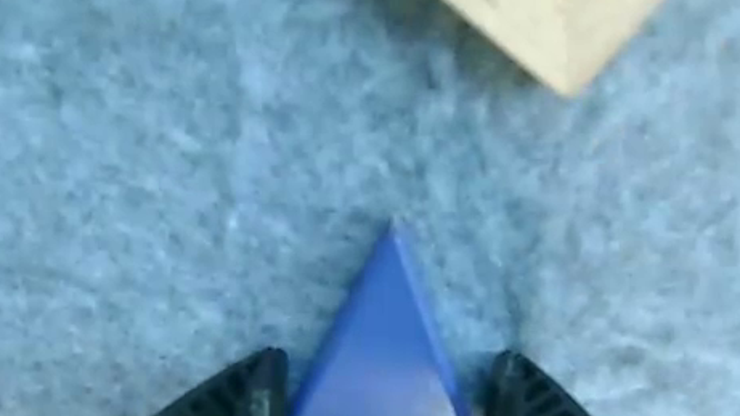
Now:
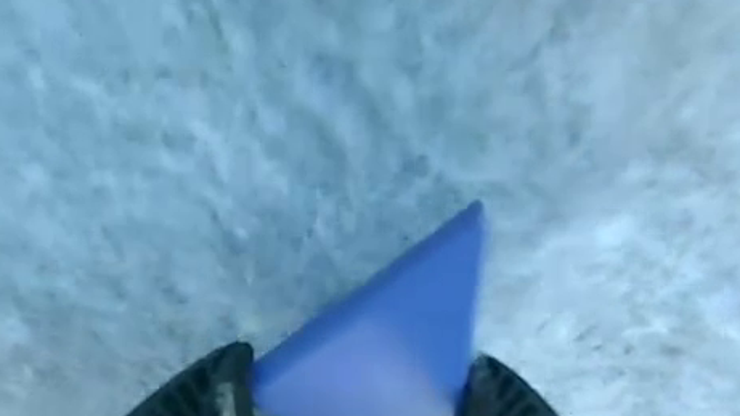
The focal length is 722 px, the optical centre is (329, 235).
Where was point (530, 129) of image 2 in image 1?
[725, 277]
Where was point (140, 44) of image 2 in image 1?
[338, 186]
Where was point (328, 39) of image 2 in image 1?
[529, 186]
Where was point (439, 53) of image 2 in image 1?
[640, 202]
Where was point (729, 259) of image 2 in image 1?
out of view
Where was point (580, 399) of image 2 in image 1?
out of view
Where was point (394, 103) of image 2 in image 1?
[588, 249]
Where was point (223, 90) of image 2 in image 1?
[415, 232]
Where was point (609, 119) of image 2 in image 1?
out of view
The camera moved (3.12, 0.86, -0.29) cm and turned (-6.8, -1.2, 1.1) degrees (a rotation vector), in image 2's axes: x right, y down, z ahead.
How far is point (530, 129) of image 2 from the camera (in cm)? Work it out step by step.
In image 1: (725, 277)
Lens distortion: small
Corrected for the turn = (725, 277) rotated by (6.8, 1.2, -1.1) degrees = (745, 183)
Disparity in x = 745 - 530 = 215 px
Pixels from centre = 745 - 329 = 416 px
Depth = (focal length * move right - pixels from centre * move ahead) / disparity = (722 * 3.12 - 416 * (-0.29)) / 215 = (2252.64 - (-120.64)) / 215 = 2373.28 / 215 = 11.0 cm
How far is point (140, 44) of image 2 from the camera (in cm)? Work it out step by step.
In image 1: (338, 186)
Lens distortion: small
Corrected for the turn = (338, 186) rotated by (6.8, 1.2, -1.1) degrees = (352, 98)
Disparity in x = 352 - 140 = 212 px
Pixels from centre = 352 - 329 = 23 px
Depth = (focal length * move right - pixels from centre * move ahead) / disparity = (722 * 3.12 - 23 * (-0.29)) / 212 = (2252.64 - (-6.67)) / 212 = 2259.31 / 212 = 10.7 cm
